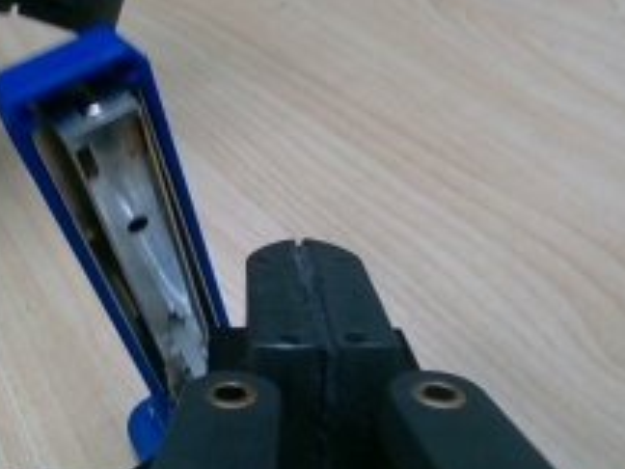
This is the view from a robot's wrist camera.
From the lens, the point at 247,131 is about 12.1 inches away.
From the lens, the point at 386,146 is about 11.4 inches away.
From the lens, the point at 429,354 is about 8.3 inches away.
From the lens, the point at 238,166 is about 11.4 inches away.
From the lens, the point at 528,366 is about 8.1 inches away.
